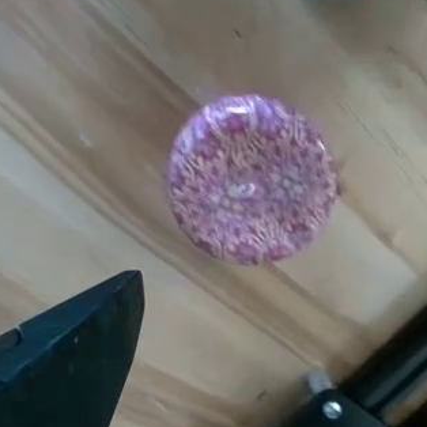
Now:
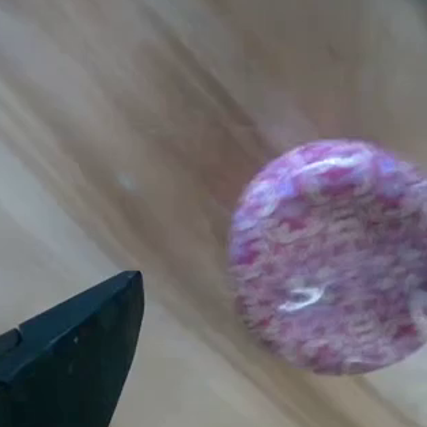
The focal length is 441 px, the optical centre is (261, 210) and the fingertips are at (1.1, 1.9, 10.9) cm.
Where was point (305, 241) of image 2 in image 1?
[217, 167]
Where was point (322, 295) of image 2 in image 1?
[234, 205]
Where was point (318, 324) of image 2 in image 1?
[234, 227]
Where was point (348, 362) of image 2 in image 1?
[261, 253]
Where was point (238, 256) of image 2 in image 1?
[172, 182]
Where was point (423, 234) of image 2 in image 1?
[299, 156]
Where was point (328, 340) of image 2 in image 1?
[243, 238]
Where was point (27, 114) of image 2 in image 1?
[5, 96]
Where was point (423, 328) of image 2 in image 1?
[310, 224]
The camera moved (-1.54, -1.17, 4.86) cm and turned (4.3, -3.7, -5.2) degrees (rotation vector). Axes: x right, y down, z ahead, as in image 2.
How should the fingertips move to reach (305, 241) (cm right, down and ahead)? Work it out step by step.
In image 1: (217, 167)
Lens distortion: small
With the camera's turn undone = (217, 167) rotated by (-4.3, 3.7, 5.2) degrees = (248, 198)
Parallax in x = 248 − 305 = -57 px
Pixels from centre = 248 − 261 = -13 px
Depth = (focal length × move right − pixels from centre × move ahead) ÷ parallax = (441 × (-1.54) − (-13) × 4.86) ÷ (-57) = (-679.14 − (-63.18)) ÷ (-57) = -615.96 ÷ (-57) = 10.8 cm
Right of the camera = (x − centre x) × depth ÷ focal length = (305 − 261) × 10.8 ÷ 441 = 1.1 cm
Down from the camera = (y − centre y) × depth ÷ focal length = (241 − 210) × 10.8 ÷ 441 = 0.8 cm
Offset = (right, down, depth) − fingertips = (1.1, 0.8, 10.8) − (1.1, 1.9, 10.9) = (0.0, -1.1, -0.1) cm
Between the fingers? maybe
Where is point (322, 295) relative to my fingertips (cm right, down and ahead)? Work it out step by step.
In image 1: (234, 205)
Lens distortion: small
With the camera's turn undone = (234, 205) rotated by (-4.3, 3.7, 5.2) degrees = (262, 237)
Parallax in x = 262 − 322 = -60 px
Pixels from centre = 262 − 261 = 1 px
Depth = (focal length × move right − pixels from centre × move ahead) ÷ parallax = (441 × (-1.54) − 1 × 4.86) ÷ (-60) = (-679.14 − 4.86) ÷ (-60) = -684 ÷ (-60) = 11.4 cm
Right of the camera = (x − centre x) × depth ÷ focal length = (322 − 261) × 11.4 ÷ 441 = 1.6 cm
Down from the camera = (y − centre y) × depth ÷ focal length = (295 − 210) × 11.4 ÷ 441 = 2.2 cm
Offset = (right, down, depth) − fingertips = (1.6, 2.2, 11.4) − (1.1, 1.9, 10.9) = (0.5, 0.3, 0.5) cm
Between the fingers? yes
